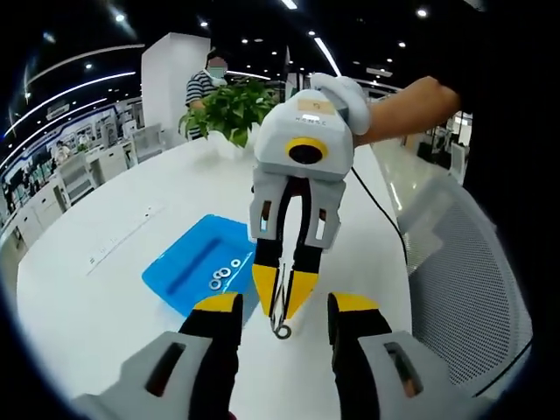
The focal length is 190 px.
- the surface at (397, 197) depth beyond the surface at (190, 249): 2.0 metres
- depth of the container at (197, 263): 0.3 metres
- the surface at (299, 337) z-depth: 0.2 metres
